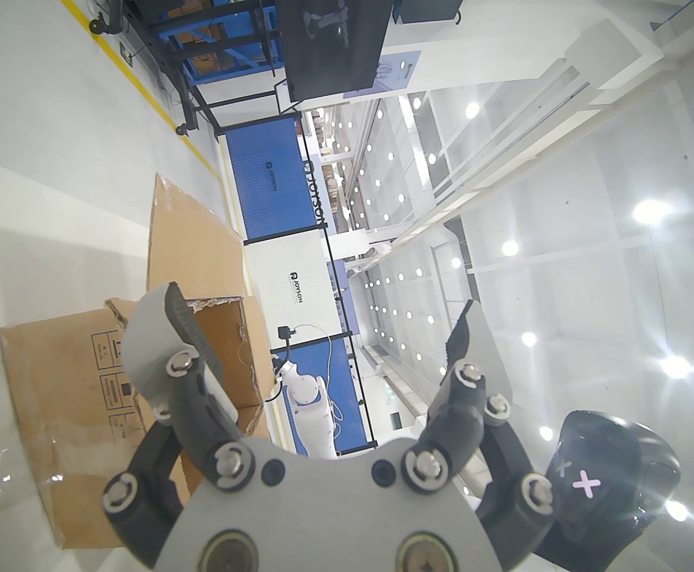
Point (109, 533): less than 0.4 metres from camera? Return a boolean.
true
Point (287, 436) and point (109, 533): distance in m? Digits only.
3.48
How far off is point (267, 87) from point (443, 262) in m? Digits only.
4.89
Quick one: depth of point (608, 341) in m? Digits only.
3.84
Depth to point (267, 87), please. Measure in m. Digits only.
2.62
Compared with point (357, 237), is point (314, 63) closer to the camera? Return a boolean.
true
